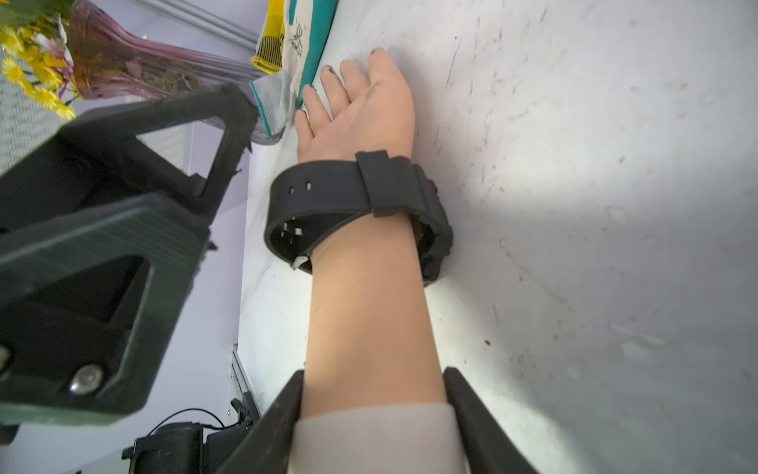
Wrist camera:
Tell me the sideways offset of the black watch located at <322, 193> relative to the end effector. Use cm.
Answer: Left 2.0 cm
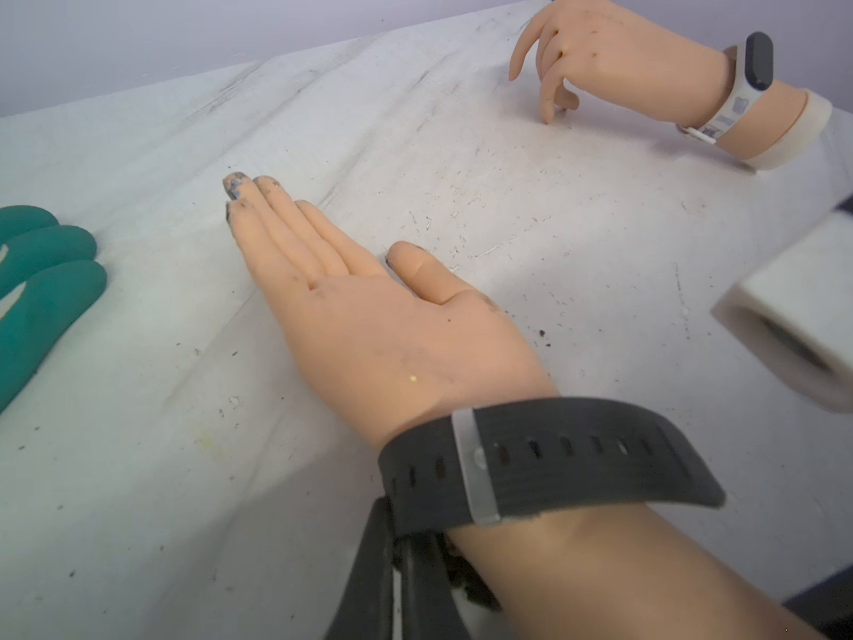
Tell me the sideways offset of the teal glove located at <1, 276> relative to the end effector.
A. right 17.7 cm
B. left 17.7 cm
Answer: B. left 17.7 cm
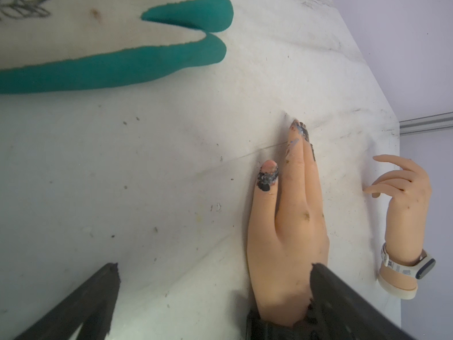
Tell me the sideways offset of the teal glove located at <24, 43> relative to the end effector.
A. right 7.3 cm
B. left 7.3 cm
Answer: B. left 7.3 cm
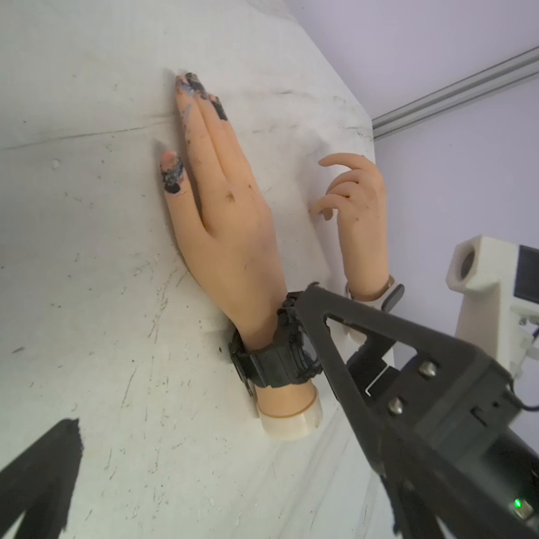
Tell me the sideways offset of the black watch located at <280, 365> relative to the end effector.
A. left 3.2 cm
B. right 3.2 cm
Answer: B. right 3.2 cm
